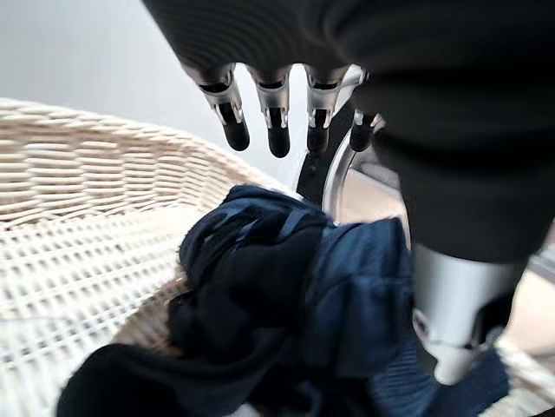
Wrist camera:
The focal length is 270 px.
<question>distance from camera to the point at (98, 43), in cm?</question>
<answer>36.7</answer>
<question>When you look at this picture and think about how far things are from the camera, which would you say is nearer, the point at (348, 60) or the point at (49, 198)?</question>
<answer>point at (348, 60)</answer>
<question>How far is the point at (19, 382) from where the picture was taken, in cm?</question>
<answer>12.6</answer>
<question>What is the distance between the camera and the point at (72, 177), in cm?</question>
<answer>22.3</answer>
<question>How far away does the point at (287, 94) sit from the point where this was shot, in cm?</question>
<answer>14.7</answer>
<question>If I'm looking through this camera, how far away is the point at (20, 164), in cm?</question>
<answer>19.5</answer>
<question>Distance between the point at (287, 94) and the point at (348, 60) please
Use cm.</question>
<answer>9.7</answer>
